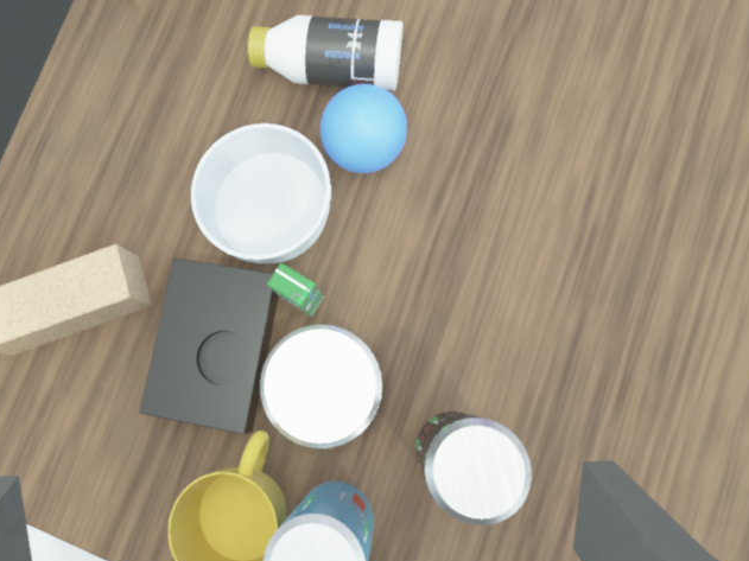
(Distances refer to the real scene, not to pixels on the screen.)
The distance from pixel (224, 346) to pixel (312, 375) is 2.8 inches.
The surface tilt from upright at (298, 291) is 89°.
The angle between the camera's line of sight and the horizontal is 79°.
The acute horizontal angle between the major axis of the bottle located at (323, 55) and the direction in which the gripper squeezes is 9°.
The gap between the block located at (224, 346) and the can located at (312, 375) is 0.2 inches.
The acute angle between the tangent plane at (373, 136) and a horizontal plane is 37°.
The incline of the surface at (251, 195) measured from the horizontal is 0°.
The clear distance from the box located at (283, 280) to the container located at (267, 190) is 0.4 inches.
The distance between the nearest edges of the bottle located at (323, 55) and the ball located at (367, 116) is 0.3 inches.
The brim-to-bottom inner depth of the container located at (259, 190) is 1.5 inches.
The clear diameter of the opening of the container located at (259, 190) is 3.8 inches.
